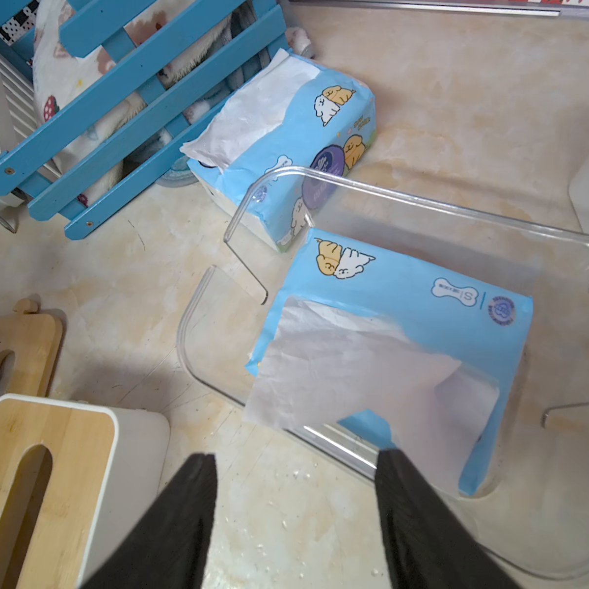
Suppose someone rolled the boxed light-blue tissue pack at <463, 317> directly at the blue crib at <96, 25>. Would it head toward the right or left of the photo?
[a] right
[b] left
Answer:
b
If the picture were flipped upside down, would the blue crib at <96, 25> be below the boxed light-blue tissue pack at <463, 317>?
[a] yes
[b] no
Answer:
a
If the robot exchanged the positions of the blue crib at <96, 25> and the boxed light-blue tissue pack at <463, 317>, would the boxed light-blue tissue pack at <463, 317> appear on the left or right of the blue crib at <96, 25>?
[a] left
[b] right
Answer:
a
